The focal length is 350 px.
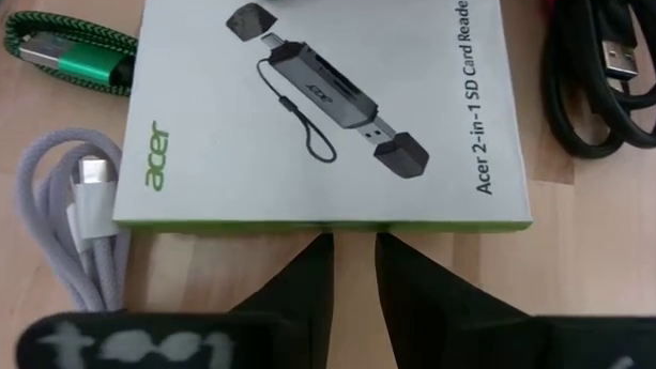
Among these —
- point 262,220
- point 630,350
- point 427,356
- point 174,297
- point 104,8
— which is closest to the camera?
point 630,350

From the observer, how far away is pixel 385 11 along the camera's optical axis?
10.9 cm

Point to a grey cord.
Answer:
(74, 224)

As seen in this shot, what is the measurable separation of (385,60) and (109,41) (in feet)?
0.320

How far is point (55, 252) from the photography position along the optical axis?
0.312ft

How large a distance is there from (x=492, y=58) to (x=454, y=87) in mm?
17

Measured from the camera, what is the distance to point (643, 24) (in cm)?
12.7

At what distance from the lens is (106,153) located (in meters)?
0.106

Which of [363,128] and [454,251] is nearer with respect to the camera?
[363,128]

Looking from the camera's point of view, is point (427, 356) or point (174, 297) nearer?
point (427, 356)

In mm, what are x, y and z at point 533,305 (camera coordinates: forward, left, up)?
(122, -73, -43)

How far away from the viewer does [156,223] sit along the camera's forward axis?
0.095 m

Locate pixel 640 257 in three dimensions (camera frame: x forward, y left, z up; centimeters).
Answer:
(12.7, -11.6, -2.7)

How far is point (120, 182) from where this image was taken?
9.5 cm

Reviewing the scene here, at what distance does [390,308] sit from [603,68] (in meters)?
0.112

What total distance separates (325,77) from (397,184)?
0.124 feet

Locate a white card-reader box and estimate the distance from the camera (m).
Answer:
(324,110), 0.100 m

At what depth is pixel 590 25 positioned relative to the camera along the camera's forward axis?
0.395 ft

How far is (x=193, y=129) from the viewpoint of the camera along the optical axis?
98 millimetres
